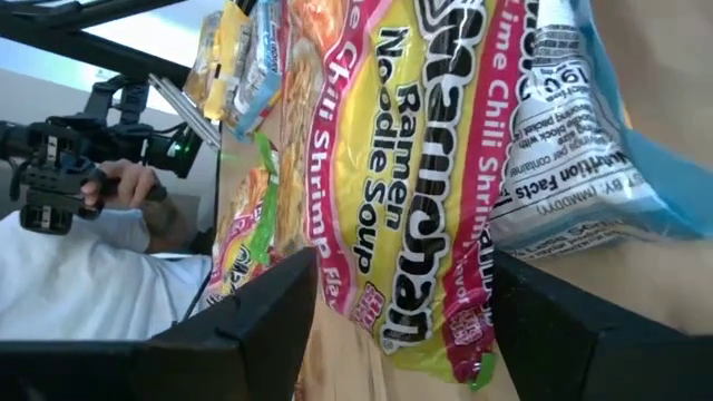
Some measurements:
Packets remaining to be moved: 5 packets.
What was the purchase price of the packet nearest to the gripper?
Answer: The price of the packet cannot be determined from the photo.
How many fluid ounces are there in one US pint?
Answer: 16 fluid ounces
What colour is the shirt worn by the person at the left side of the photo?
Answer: The person's shirt is white.
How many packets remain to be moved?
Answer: 5 packets
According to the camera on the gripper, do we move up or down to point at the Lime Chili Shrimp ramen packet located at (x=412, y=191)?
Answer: up
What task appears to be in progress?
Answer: Picking up food packets
